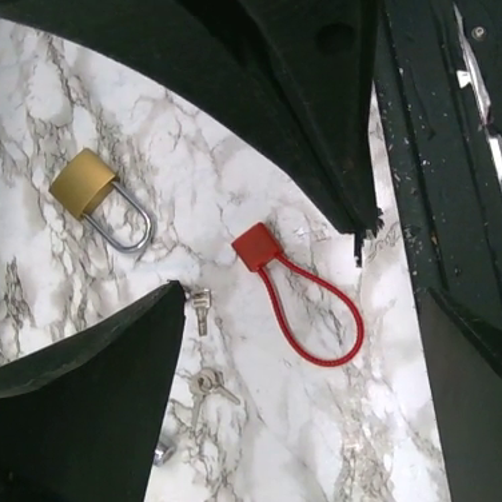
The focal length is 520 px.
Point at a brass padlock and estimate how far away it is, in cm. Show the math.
Location: (86, 182)
Endpoints: (88, 223), (124, 187)
Apparent size = √((124 - 88)² + (223 - 187)²) = 51 px
Actual size ≈ 4.8 cm
Depth = focal length × actual size / apparent size = 520 × 4.8 / 51 = 48.9 cm
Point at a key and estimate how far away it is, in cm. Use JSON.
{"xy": [202, 299], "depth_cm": 46.6}
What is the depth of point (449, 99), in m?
0.457
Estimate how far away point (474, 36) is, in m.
0.458
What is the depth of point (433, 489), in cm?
40.7
